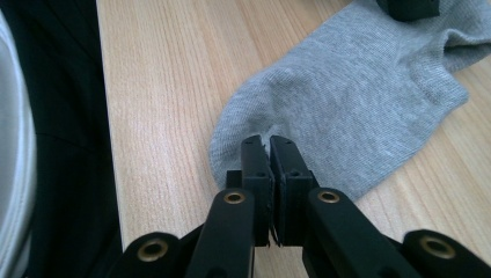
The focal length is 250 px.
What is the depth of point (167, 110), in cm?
12.5
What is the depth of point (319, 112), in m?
0.110
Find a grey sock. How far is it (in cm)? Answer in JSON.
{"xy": [358, 94], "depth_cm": 11.1}
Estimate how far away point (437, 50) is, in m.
0.110
